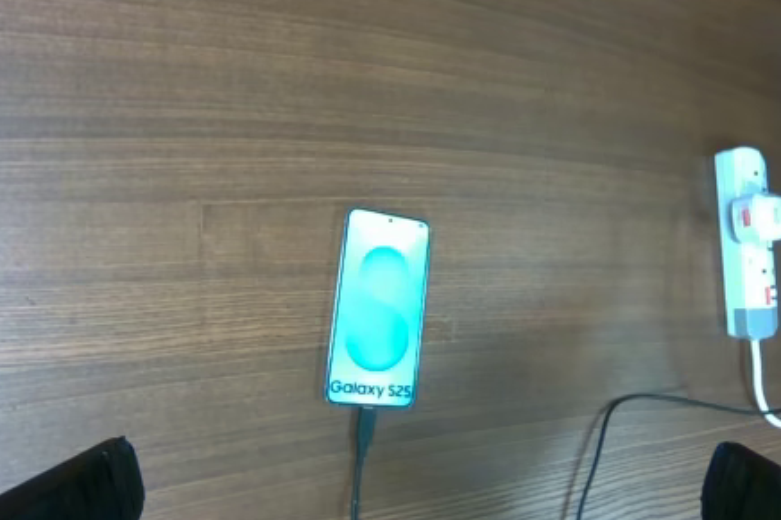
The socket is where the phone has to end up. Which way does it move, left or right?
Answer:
right
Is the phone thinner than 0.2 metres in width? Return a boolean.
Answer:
True
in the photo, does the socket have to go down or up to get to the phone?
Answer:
down
